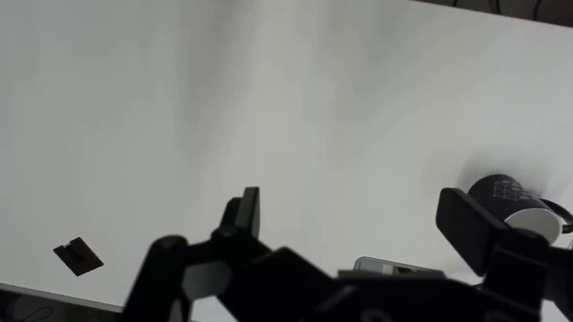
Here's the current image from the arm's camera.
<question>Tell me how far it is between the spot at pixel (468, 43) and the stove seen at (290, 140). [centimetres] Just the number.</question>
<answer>no stove visible</answer>
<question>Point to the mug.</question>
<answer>(494, 194)</answer>
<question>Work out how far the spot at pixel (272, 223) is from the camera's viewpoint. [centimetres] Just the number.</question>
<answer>60.4</answer>
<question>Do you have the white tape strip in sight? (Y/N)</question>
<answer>N</answer>
